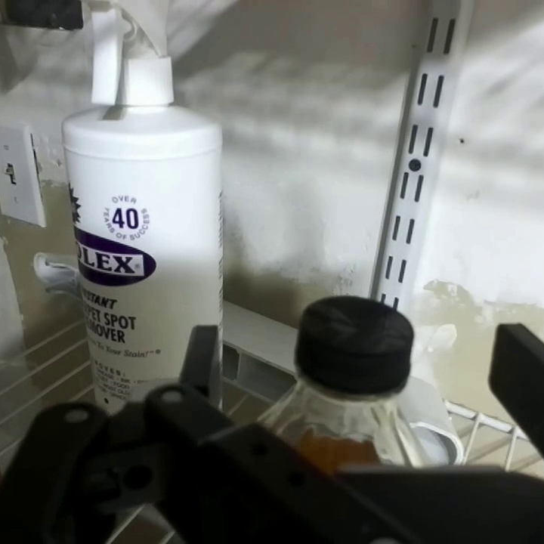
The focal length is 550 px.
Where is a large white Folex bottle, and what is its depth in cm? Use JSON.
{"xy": [143, 146], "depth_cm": 25.3}
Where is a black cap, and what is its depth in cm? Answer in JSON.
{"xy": [347, 371], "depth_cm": 14.4}
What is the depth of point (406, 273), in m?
0.409
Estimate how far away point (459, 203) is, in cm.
38.7
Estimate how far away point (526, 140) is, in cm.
35.1
